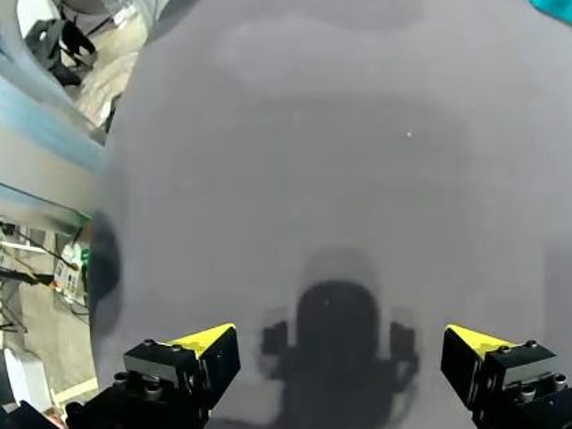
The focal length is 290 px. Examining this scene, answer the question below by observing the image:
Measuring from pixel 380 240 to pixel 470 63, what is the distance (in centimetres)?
23.9

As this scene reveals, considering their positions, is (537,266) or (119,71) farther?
(119,71)

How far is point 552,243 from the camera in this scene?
189 mm

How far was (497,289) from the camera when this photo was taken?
0.641 feet

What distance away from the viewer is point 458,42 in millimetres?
256

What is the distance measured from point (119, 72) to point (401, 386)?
2070 mm

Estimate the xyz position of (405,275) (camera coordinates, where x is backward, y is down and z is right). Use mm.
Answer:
(-217, 51, 97)

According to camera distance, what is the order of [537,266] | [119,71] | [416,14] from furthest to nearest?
[119,71]
[416,14]
[537,266]

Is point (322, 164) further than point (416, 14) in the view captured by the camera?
No

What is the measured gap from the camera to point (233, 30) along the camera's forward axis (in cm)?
31.9

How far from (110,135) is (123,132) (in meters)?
0.025

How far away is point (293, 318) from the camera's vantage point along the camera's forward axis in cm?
22.8

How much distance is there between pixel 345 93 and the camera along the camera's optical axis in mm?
265

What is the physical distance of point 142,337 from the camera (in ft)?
0.827

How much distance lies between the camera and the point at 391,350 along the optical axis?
0.676 ft

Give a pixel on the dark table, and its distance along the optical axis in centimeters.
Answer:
(405,97), 25.2 centimeters

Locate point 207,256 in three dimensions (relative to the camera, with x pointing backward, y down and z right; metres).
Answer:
(-0.255, 0.038, -0.073)

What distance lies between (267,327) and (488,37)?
42.9 cm
